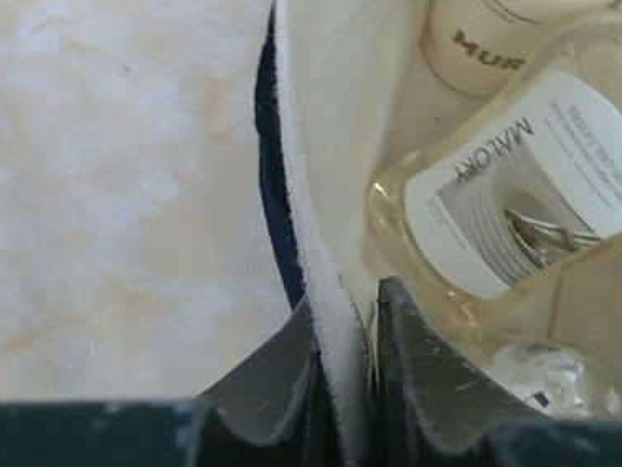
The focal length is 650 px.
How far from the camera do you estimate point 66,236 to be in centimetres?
33.7

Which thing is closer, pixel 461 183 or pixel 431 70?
pixel 461 183

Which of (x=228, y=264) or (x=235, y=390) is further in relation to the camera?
(x=228, y=264)

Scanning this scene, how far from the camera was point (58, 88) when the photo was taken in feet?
1.13

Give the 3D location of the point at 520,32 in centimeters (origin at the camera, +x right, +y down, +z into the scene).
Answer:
(8.9, -8.5, 26.4)

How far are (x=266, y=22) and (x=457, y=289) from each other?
0.581 feet

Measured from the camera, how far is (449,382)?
9.2cm

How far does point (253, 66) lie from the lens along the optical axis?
0.35m

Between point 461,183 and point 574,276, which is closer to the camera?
point 461,183

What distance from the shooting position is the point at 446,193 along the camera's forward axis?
280mm

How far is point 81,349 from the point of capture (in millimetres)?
332

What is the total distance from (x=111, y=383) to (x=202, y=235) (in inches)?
3.38

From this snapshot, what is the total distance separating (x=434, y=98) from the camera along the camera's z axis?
1.084ft

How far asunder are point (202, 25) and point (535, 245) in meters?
0.21

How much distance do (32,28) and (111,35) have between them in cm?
4.1

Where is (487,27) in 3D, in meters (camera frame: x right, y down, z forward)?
(0.077, -0.090, 0.272)

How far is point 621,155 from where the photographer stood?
0.718 ft

